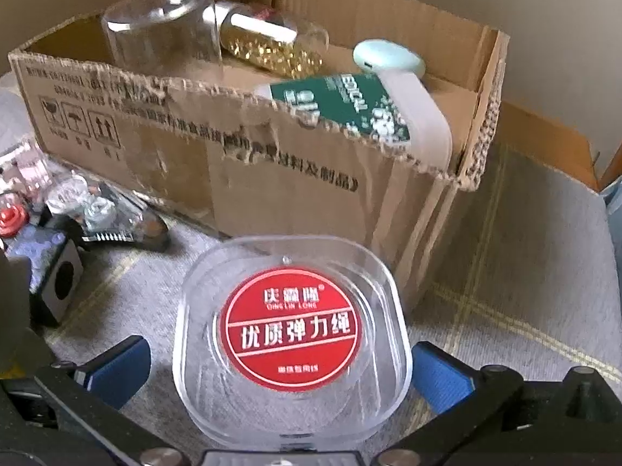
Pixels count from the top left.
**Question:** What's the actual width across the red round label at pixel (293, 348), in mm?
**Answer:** Around 44 millimeters, I'd say.

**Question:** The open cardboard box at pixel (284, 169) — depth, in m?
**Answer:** 0.140 meters.

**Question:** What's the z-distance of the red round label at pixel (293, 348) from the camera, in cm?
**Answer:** The depth is 11.8 centimeters.

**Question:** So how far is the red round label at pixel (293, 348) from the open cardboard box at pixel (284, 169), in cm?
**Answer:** About 6.2 centimeters apart.

